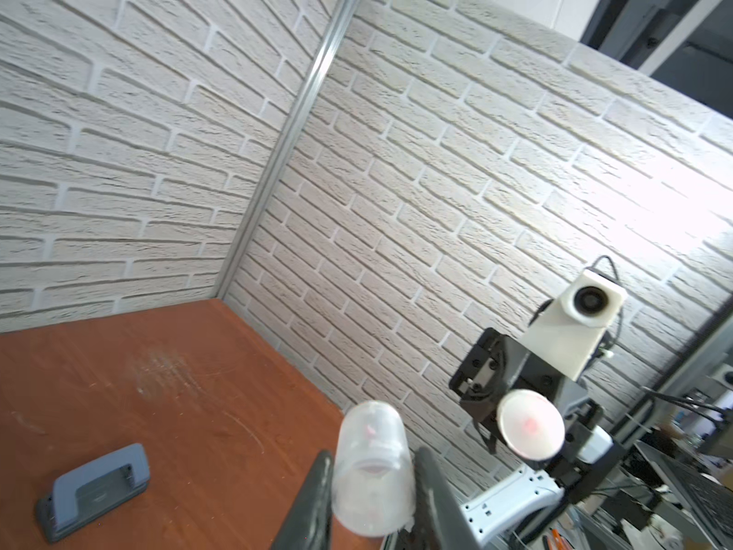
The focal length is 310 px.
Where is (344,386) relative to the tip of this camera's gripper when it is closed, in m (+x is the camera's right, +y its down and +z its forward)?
(-0.063, 0.235, 0.749)

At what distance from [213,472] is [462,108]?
0.813 metres

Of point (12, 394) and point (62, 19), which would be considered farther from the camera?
point (12, 394)

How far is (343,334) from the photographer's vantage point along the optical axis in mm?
830

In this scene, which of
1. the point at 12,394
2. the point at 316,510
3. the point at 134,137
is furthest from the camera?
the point at 134,137

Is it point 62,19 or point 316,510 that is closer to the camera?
point 316,510

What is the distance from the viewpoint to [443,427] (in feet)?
2.468

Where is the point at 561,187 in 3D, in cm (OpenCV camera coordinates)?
(39.7, -16.5, 61.9)

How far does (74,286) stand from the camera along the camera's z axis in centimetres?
61.3

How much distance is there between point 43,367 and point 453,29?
970 mm

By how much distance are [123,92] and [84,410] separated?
1.565ft

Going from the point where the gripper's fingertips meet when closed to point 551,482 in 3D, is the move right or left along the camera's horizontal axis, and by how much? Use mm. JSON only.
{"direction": "right", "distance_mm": 287}

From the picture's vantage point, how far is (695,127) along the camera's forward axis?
21.18 inches

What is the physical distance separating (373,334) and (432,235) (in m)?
0.278

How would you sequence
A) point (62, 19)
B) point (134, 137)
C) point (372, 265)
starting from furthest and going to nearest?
point (372, 265) > point (134, 137) > point (62, 19)

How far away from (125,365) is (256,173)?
500 mm

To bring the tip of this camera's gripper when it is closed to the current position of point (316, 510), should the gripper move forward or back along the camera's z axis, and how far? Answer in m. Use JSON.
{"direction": "back", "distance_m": 0.025}

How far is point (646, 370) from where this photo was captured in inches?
23.58

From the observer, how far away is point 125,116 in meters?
0.530

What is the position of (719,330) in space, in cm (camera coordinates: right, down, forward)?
(64.6, 9.5, 54.1)

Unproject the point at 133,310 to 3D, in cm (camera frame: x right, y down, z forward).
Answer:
(-55.7, 8.2, 75.4)

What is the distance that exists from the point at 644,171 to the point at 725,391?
0.398 m

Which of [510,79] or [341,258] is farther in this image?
[341,258]

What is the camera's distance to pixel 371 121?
2.468 feet

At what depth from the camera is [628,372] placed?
0.610m

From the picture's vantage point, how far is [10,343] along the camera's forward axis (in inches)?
20.50

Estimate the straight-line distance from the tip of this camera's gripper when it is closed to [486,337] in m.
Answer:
0.208
